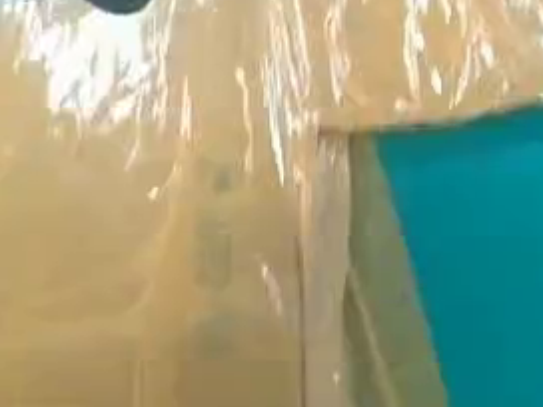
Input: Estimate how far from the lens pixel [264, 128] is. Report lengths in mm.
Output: 342 millimeters
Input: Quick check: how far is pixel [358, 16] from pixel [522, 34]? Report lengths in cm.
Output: 7.4 centimeters
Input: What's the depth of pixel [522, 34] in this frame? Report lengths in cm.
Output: 36.3 centimeters
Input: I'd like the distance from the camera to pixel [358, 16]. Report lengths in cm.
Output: 38.8 centimeters
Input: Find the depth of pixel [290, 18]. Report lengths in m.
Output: 0.394 meters
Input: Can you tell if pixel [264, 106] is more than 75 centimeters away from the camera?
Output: nope
